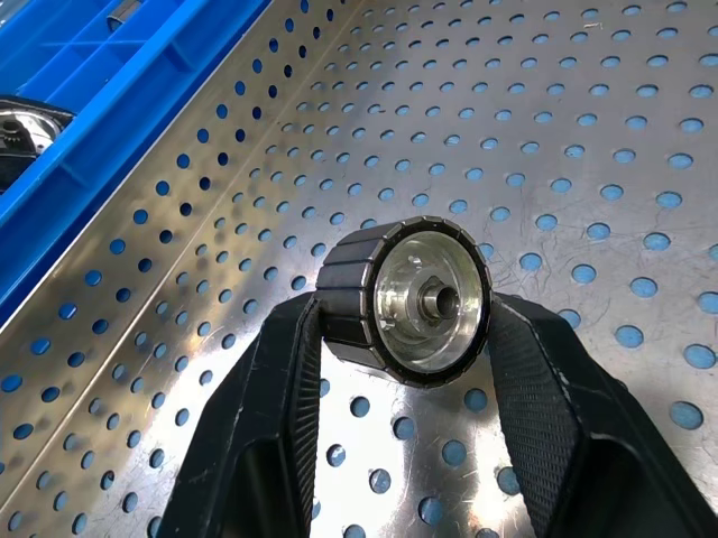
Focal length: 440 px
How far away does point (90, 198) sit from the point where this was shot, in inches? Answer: 6.8
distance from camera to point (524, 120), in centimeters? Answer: 16.6
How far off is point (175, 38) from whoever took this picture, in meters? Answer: 0.184
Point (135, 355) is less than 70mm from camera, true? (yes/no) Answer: No.
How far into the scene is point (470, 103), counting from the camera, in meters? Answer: 0.182
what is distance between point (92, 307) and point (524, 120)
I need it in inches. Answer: 7.1
